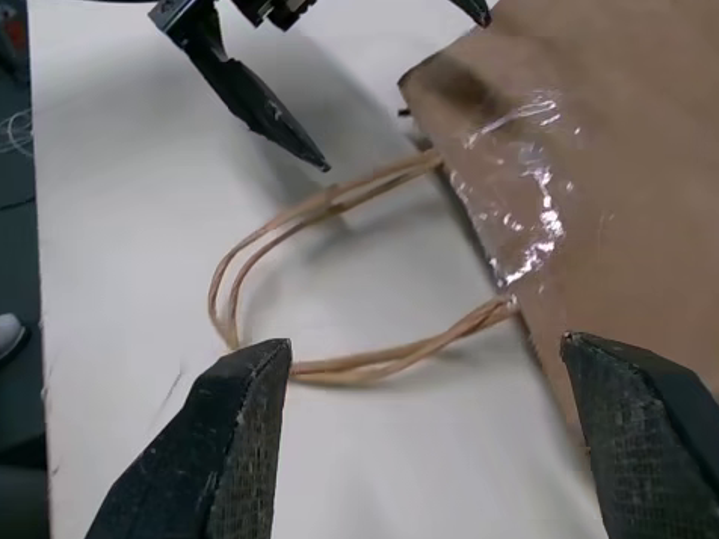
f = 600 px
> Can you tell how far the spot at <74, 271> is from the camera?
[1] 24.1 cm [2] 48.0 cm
1
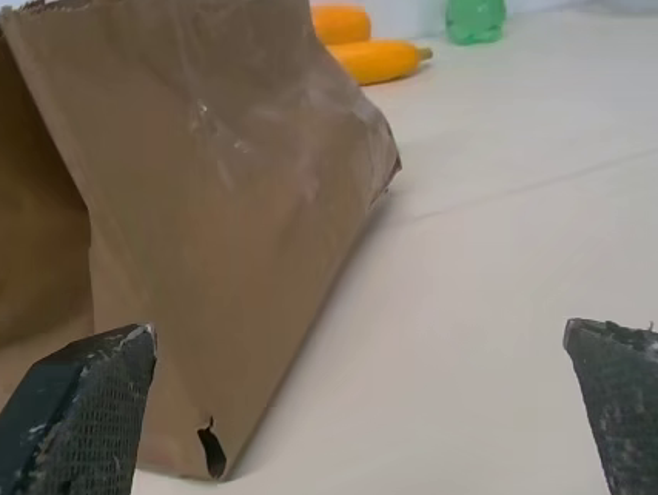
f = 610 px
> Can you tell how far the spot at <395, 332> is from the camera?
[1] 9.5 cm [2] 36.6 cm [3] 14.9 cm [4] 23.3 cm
4
